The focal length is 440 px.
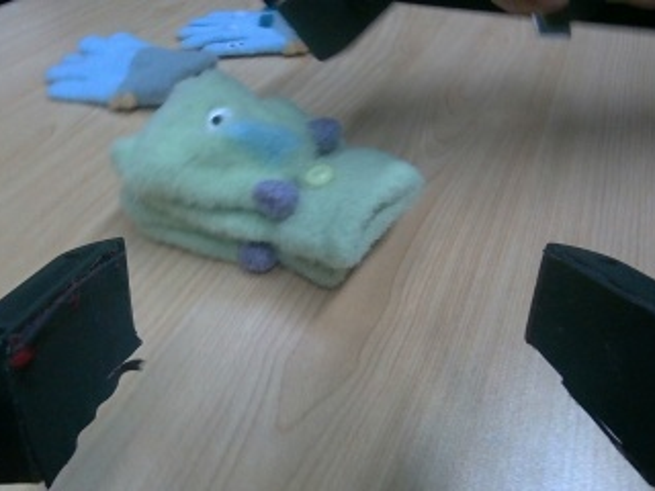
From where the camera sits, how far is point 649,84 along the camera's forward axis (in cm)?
28.8

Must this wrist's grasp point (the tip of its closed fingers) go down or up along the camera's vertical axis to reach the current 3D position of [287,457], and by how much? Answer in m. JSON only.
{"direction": "down", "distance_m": 0.057}

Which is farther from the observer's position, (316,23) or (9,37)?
(9,37)

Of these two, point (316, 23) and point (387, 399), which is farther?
point (316, 23)

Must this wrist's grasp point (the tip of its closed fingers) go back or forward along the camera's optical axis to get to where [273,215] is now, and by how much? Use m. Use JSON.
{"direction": "forward", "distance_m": 0.051}

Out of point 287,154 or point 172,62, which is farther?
point 172,62

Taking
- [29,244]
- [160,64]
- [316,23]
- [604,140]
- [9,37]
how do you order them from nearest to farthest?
[316,23]
[29,244]
[604,140]
[160,64]
[9,37]

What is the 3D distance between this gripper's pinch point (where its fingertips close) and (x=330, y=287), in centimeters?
6.4

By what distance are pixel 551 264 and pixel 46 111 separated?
0.309 meters

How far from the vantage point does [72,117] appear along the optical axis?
269 mm

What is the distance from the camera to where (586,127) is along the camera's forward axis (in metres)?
0.255

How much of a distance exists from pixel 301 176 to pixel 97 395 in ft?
0.371

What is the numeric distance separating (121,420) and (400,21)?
1.153 ft

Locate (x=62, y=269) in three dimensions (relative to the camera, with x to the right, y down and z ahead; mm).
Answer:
(-47, 4, 74)

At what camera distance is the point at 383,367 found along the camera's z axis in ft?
0.500

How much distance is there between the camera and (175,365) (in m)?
0.151

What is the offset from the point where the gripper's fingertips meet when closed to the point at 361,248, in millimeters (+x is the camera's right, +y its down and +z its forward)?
(12, -5, 53)

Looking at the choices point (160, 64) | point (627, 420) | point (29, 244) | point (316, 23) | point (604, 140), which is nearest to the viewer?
point (627, 420)

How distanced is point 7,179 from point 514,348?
259 millimetres

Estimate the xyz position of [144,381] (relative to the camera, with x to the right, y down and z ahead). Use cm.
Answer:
(-6.3, 4.7, 14.7)

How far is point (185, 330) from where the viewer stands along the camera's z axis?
0.161 meters

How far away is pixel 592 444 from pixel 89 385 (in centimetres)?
13.9

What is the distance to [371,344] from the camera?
159 millimetres

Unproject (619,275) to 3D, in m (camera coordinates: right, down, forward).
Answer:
(0.050, 0.005, 0.082)

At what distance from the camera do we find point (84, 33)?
0.369m

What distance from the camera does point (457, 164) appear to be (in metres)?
0.232

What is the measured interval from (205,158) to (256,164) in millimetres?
20
